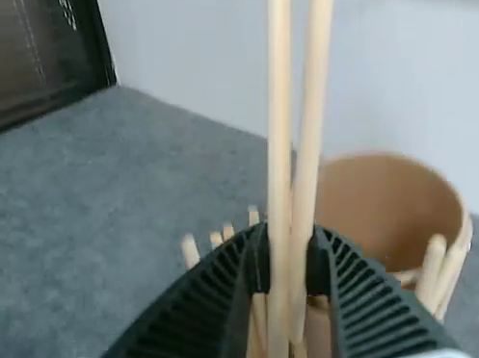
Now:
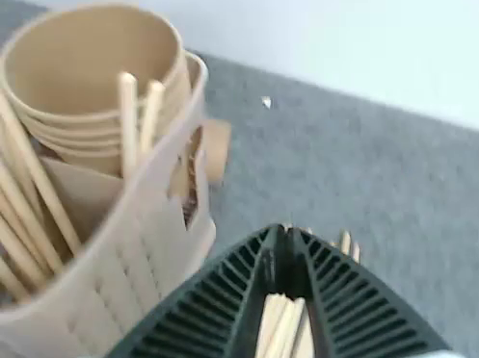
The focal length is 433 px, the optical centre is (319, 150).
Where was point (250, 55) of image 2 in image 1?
hidden
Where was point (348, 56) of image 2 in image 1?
out of view
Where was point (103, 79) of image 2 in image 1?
[353, 220]
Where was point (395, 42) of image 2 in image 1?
out of view
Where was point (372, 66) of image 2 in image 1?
out of view
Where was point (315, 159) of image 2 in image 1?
out of view
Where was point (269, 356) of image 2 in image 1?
out of view
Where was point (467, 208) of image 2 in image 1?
out of view
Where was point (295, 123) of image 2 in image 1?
out of view
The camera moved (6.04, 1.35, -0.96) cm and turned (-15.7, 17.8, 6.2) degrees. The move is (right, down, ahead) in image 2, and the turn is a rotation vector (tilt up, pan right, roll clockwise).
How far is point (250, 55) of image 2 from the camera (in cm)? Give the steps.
In image 1: hidden, so can't triangulate
Depth: about 46.0 cm
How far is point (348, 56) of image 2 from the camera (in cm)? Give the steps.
In image 1: out of view, so can't triangulate
Depth: about 43.0 cm
